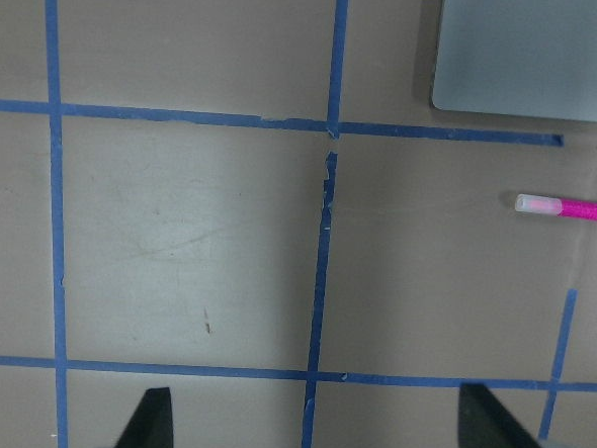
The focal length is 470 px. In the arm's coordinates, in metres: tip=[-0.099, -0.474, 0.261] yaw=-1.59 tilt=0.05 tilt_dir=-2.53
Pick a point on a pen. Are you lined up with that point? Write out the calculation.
Pen: at (557, 206)
Spot straight below the gripper: (283, 245)
Offset right in the image ≈ 0.243 m
Offset up in the image ≈ 0.031 m
Image right, in the arm's axes = (cos(yaw), sin(yaw)) = (cos(-1.59), sin(-1.59)) = (-0.019, -1.000)
Image up, in the arm's axes = (-sin(yaw), cos(yaw)) = (1.000, -0.019)
Move = offset right × image right + offset up × image up = 0.243 × (-0.019, -1.000) + 0.031 × (1.000, -0.019) = (0.026, -0.244) m
New position = tip + move = (-0.099, -0.474) + (0.026, -0.244) = (-0.073, -0.718) m
Length of the move = √(0.026² + (-0.244)²) = 0.245 m
Lined up (within 0.02 m)? 0.245 ≥ 0.02, so no
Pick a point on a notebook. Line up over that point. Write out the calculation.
Notebook: at (516, 43)
Spot straight below the gripper: (283, 245)
Offset right in the image ≈ 0.198 m
Offset up in the image ≈ 0.170 m
Image right, in the arm's axes = (cos(yaw), sin(yaw)) = (cos(-1.59), sin(-1.59)) = (-0.019, -1.000)
Image up, in the arm's axes = (-sin(yaw), cos(yaw)) = (1.000, -0.019)
Move = offset right × image right + offset up × image up = 0.198 × (-0.019, -1.000) + 0.170 × (1.000, -0.019) = (0.166, -0.201) m
New position = tip + move = (-0.099, -0.474) + (0.166, -0.201) = (0.067, -0.675) m
Length of the move = √(0.166² + (-0.201)²) = 0.261 m
Lined up before moving (within 0.02 m)? 0.261 ≥ 0.02, so no
